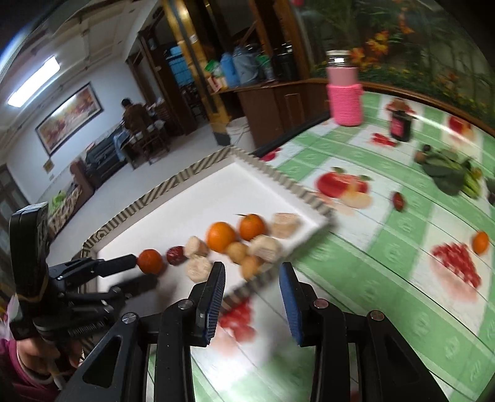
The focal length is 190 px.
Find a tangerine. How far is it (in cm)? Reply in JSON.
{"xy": [220, 233], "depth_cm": 20.2}
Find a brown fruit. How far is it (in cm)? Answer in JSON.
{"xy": [236, 250], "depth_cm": 19.2}
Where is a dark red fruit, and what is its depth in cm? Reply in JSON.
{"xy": [176, 257], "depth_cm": 21.4}
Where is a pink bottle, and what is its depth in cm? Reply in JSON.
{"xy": [344, 90], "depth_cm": 30.3}
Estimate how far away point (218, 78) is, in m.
1.46
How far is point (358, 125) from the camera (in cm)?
36.2
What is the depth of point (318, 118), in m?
0.42
